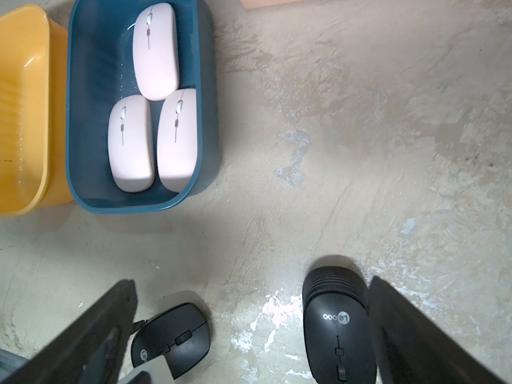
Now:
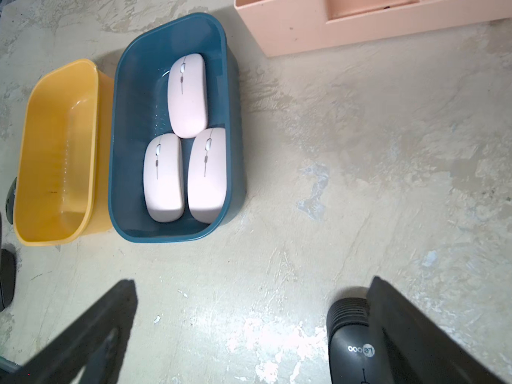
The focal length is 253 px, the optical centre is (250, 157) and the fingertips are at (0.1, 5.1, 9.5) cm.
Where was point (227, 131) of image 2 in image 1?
[198, 93]
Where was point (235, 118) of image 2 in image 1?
[208, 78]
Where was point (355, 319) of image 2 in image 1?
[331, 287]
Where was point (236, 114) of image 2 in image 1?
[210, 74]
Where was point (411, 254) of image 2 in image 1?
[390, 221]
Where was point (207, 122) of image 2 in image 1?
[178, 82]
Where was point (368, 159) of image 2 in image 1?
[352, 123]
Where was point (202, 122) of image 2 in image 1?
[172, 83]
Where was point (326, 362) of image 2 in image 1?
[301, 330]
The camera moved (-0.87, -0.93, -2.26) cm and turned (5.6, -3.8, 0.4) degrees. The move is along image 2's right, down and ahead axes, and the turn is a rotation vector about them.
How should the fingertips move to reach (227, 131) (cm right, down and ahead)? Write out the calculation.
Same point in image 1: (198, 93)
Lens distortion: small, but non-square pixels can throw off triangulation
Depth by eye ≈ 25.6 cm
Right of the camera = (x - centre x) * depth / focal length = (227 - 250) * 25.6 / 253 = -2.3 cm
Down from the camera = (y - centre y) * depth / focal length = (131 - 157) * 25.6 / 253 = -2.6 cm
Offset = (right, down, depth) - fingertips = (-2.3, -2.6, 25.6) - (0.1, 5.1, 9.5) = (-2.4, -7.7, 16.1) cm
Between the fingers? no
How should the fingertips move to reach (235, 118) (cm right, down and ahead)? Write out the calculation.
Same point in image 1: (208, 78)
Lens distortion: small, but non-square pixels can throw off triangulation
Depth by eye ≈ 28.4 cm
Right of the camera ≈ -1.7 cm
Down from the camera ≈ -4.2 cm
Offset = (right, down, depth) - fingertips = (-1.7, -4.2, 28.4) - (0.1, 5.1, 9.5) = (-1.8, -9.3, 18.9) cm
Between the fingers? no
